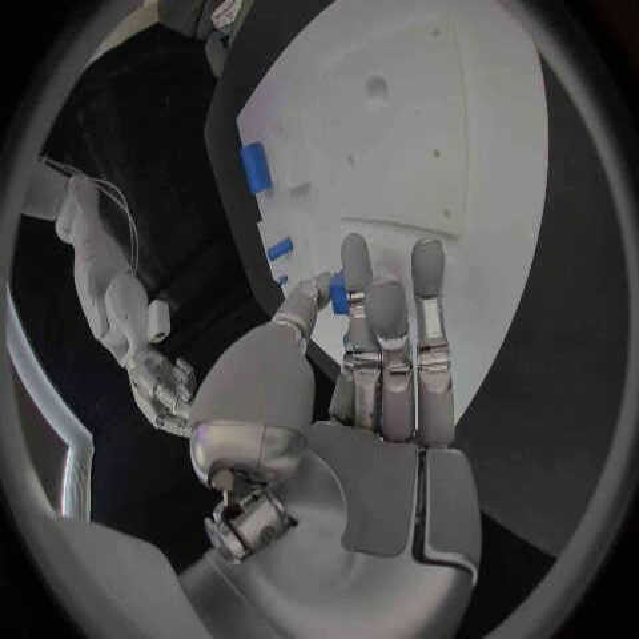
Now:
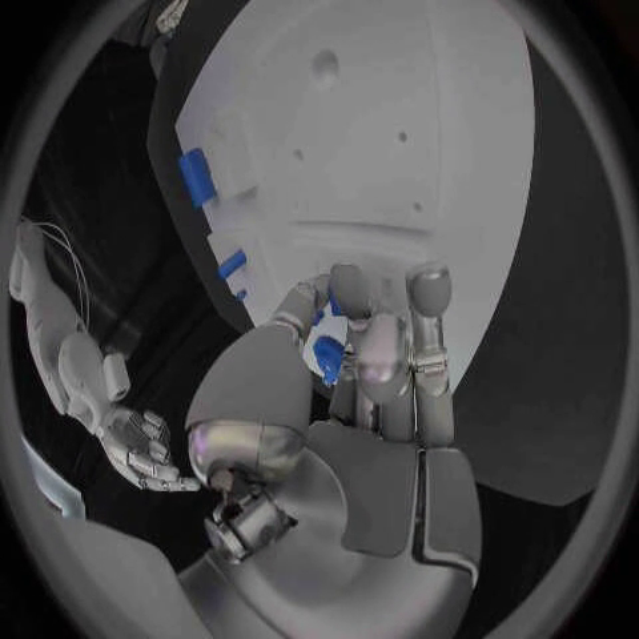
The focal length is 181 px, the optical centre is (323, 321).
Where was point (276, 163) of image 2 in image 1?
[329, 164]
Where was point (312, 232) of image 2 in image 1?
[356, 229]
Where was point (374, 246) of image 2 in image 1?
[409, 246]
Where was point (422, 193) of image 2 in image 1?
[451, 202]
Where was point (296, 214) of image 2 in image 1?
[343, 212]
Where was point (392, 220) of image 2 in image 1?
[424, 223]
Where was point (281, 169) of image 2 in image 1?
[334, 171]
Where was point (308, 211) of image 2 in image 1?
[354, 209]
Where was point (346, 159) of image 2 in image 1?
[390, 168]
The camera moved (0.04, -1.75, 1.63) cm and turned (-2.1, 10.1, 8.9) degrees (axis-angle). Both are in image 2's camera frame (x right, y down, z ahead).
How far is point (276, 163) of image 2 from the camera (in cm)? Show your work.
Same point in image 1: (329, 164)
Lens distortion: too large to triangulate
Depth by eye ≈ 11.6 cm
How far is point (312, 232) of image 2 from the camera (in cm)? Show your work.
Same point in image 1: (356, 229)
Lens distortion: too large to triangulate
Depth by eye ≈ 14.0 cm
